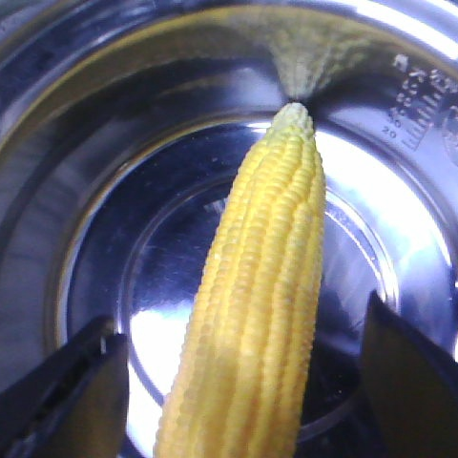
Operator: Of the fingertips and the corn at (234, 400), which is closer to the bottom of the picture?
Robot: the corn at (234, 400)
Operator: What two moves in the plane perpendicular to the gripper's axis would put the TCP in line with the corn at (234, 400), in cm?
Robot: left 0.3 cm / down 3.7 cm
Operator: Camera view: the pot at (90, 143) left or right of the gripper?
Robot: left
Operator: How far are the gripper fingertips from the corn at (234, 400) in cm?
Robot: 4.4 cm
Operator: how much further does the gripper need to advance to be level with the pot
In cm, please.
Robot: 11.1 cm
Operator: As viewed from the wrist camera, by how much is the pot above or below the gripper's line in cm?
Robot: up 2.8 cm
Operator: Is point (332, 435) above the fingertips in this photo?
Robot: no
